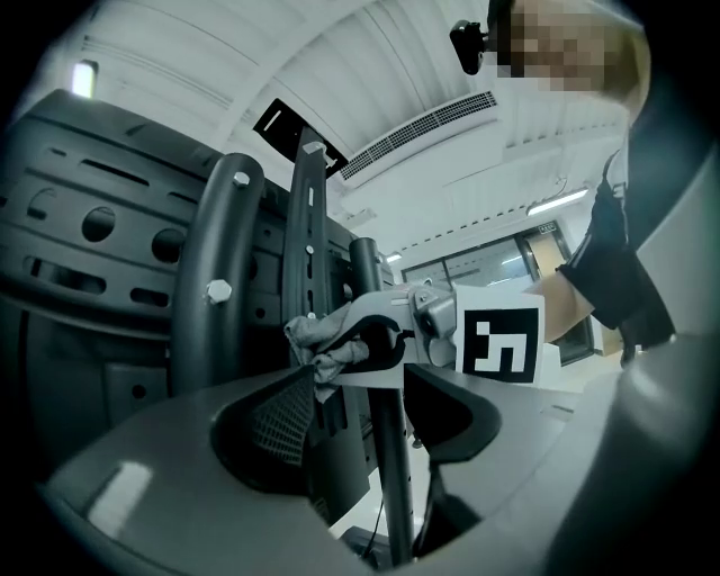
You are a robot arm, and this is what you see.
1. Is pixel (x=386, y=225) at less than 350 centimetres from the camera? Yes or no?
yes
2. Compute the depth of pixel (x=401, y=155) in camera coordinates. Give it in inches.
Depth: 46.0 inches.
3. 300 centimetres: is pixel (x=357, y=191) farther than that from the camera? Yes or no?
no
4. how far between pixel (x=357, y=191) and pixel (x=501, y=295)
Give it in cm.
168.8 centimetres or so.
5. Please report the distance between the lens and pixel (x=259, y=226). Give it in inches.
Roughly 6.7 inches.
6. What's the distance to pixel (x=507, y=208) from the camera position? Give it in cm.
Approximately 237.0 centimetres.
